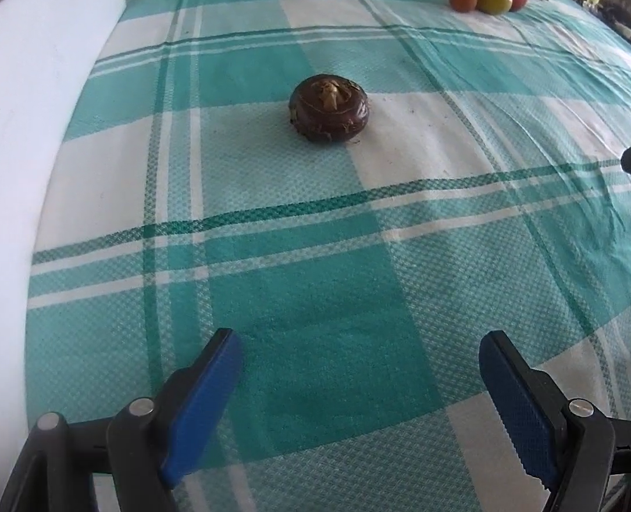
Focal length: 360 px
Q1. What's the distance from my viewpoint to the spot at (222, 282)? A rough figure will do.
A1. 5 inches

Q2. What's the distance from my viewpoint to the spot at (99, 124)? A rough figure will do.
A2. 7 inches

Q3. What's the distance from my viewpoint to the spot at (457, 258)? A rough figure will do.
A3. 6 inches

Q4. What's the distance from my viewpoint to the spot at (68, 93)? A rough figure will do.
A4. 7 inches

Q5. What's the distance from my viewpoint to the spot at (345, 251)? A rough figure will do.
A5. 6 inches

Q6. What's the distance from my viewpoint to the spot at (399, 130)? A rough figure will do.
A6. 7 inches

